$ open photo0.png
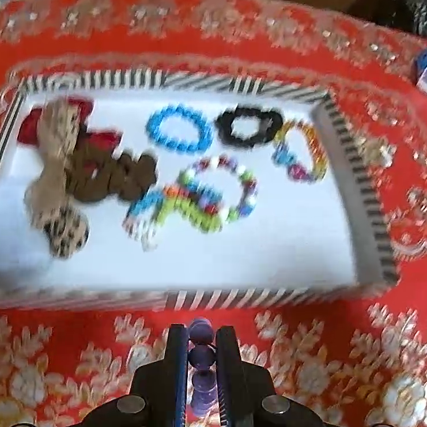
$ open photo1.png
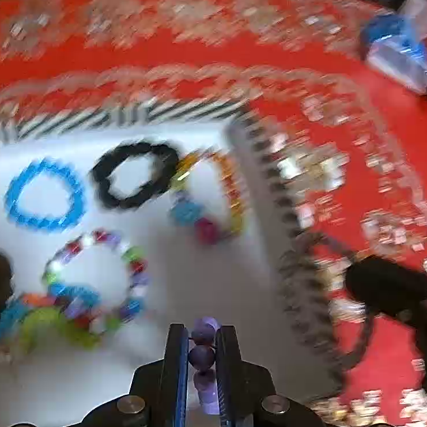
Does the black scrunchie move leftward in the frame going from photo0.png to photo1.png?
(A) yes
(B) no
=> A
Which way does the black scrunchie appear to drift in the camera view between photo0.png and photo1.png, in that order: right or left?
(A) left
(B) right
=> A
